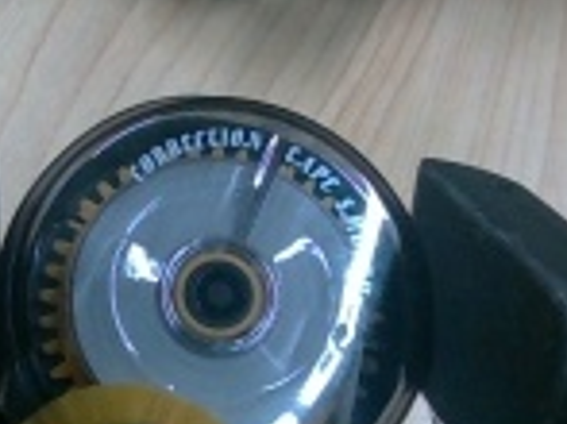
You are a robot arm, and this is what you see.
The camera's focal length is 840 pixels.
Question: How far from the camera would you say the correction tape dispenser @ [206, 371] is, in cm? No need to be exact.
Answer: 9 cm

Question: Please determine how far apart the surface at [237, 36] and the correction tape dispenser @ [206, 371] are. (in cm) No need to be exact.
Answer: 12 cm

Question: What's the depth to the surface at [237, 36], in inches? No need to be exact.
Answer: 8 in

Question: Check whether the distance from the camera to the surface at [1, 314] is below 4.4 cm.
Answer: no

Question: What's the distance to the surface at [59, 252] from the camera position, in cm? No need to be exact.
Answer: 9 cm

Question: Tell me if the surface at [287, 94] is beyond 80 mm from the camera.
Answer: yes

